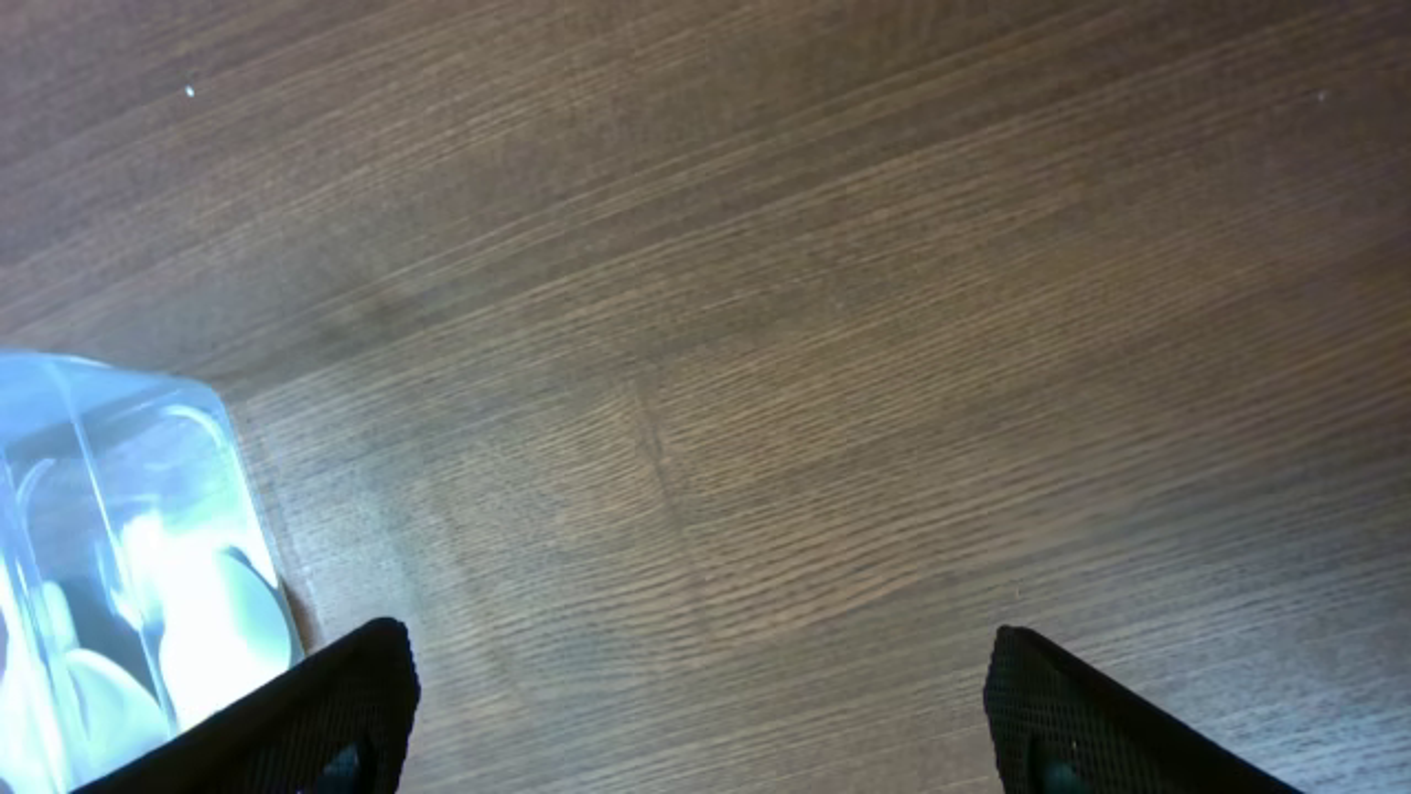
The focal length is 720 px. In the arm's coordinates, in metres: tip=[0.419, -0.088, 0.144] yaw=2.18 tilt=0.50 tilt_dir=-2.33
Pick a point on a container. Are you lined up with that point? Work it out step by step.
Container: at (148, 631)
Where the gripper would land: (748, 525)
Error right in the image ≈ -0.232 m
Error up in the image ≈ -0.047 m
Image right, in the arm's axes = (cos(yaw), sin(yaw)) = (cos(2.18), sin(2.18)) = (-0.572, 0.820)
Image up, in the arm's axes = (-sin(yaw), cos(yaw)) = (-0.820, -0.572)
Move = error right × image right + error up × image up = -0.232 × (-0.572, 0.820) + (-0.047) × (-0.820, -0.572) = (0.171, -0.163) m
New position = tip + move = (0.419, -0.088) + (0.171, -0.163) = (0.590, -0.251) m
Distance to move = √(0.171² + (-0.163)²) = 0.236 m
Lined up (within 0.02 m)? 0.236 ≥ 0.02, so no
